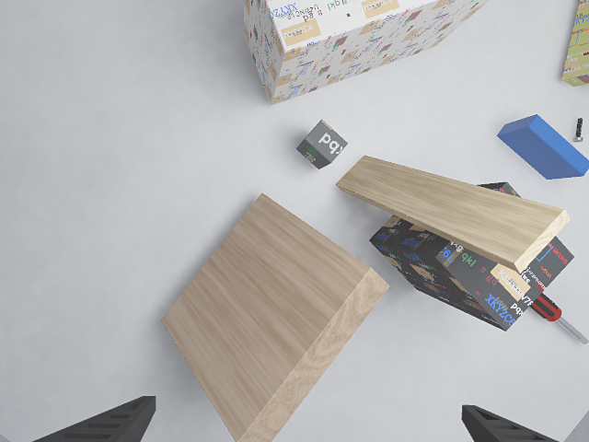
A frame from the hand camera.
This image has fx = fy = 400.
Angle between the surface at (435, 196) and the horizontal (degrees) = 68
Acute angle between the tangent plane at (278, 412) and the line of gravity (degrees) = 50
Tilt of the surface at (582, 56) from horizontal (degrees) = 70
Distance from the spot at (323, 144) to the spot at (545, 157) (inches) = 9.3
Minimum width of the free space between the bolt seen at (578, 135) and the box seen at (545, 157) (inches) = 1.4
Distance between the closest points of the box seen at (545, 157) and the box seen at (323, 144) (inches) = 7.1
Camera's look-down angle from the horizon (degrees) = 83
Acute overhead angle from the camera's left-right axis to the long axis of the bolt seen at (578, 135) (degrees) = 83
